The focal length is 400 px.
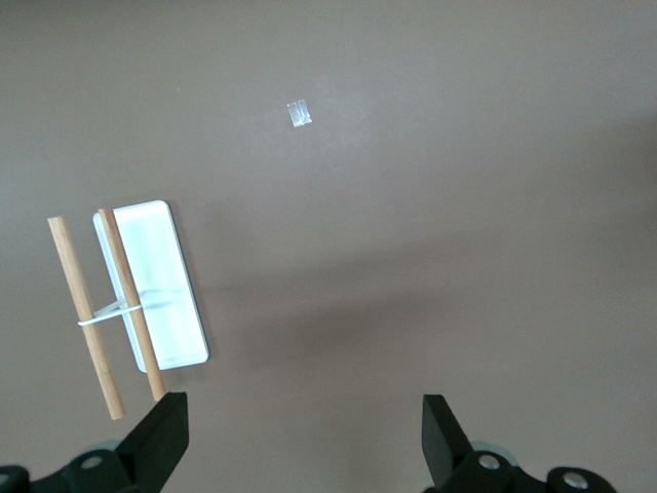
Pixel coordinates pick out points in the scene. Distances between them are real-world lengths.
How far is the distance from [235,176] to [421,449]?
0.493 metres

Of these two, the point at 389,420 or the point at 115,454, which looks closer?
the point at 115,454

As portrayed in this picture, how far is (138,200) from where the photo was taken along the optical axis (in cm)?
54.9

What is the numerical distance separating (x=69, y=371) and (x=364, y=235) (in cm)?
48.9

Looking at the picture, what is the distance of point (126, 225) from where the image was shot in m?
0.552

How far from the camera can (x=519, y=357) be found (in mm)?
580

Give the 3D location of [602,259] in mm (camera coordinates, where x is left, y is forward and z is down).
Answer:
(-379, 552, 12)

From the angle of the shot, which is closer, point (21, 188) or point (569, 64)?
point (569, 64)

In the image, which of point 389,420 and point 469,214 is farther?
point 389,420

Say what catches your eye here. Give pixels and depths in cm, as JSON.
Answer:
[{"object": "tray", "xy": [155, 276], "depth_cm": 56.3}]

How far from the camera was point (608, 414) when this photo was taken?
59.4 centimetres

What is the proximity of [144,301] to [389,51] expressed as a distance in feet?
1.573

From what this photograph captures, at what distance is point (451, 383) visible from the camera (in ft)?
1.933

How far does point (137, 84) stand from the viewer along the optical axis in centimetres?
52.1

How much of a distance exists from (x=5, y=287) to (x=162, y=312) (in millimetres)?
234

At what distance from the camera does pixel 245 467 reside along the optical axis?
0.622 meters

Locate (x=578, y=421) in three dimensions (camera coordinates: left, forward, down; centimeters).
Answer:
(-37.4, 59.7, 25.9)

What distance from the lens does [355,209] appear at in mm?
546
